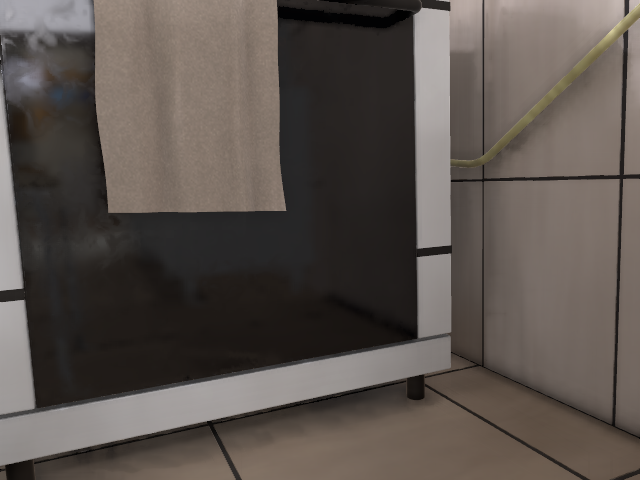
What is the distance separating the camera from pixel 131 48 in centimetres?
62.3

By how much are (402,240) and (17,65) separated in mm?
621

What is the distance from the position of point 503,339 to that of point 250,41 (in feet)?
2.59

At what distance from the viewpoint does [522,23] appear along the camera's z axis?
98.3 centimetres

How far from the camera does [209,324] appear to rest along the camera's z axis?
0.78 meters

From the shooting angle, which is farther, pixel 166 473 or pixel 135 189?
pixel 166 473

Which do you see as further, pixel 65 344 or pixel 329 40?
pixel 329 40

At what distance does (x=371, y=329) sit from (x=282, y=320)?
0.543ft

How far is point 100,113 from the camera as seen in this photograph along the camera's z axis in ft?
2.05

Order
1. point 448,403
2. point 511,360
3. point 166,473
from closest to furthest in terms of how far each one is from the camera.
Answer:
point 166,473 < point 448,403 < point 511,360

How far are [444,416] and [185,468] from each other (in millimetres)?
454

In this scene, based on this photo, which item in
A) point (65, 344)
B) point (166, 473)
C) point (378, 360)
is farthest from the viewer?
point (378, 360)

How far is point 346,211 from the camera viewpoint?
852mm

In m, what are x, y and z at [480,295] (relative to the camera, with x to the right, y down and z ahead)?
(0.358, 0.124, 1.152)

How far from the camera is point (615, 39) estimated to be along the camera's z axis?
78.1 centimetres

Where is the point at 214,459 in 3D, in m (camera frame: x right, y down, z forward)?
(-0.166, 0.346, 0.815)

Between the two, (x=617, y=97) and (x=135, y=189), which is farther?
(x=617, y=97)

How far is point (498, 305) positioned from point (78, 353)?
81.3cm

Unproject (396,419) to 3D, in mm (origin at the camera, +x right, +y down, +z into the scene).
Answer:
(137, 322, 928)

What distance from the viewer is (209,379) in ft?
2.59

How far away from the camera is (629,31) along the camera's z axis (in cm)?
79.4

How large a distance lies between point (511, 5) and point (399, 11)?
0.983 ft

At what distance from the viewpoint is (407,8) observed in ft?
2.63
